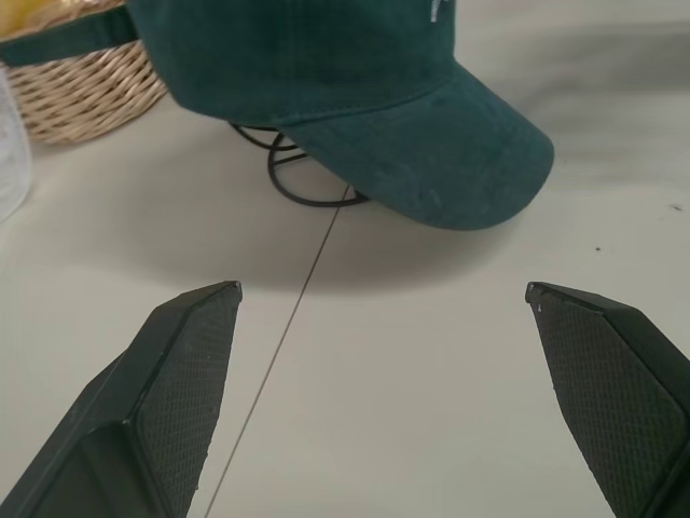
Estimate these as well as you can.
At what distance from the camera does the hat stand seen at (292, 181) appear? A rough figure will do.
It's 29 centimetres away.
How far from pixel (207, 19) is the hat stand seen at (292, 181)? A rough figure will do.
Estimated: 12 centimetres.
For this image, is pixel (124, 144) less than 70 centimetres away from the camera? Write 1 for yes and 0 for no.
1
